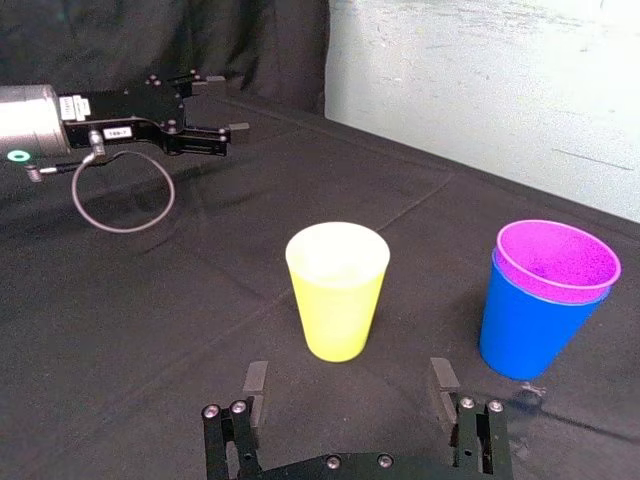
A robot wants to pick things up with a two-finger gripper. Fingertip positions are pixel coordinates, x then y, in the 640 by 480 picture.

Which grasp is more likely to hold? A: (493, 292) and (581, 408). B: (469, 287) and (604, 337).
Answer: B

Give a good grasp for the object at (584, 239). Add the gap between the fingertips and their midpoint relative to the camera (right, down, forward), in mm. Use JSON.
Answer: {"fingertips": [[471, 262], [618, 319]], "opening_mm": 86, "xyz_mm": [133, 26, 242]}

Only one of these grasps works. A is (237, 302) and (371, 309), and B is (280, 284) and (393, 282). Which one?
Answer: B

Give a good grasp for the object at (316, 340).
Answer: [[274, 285], [401, 288]]

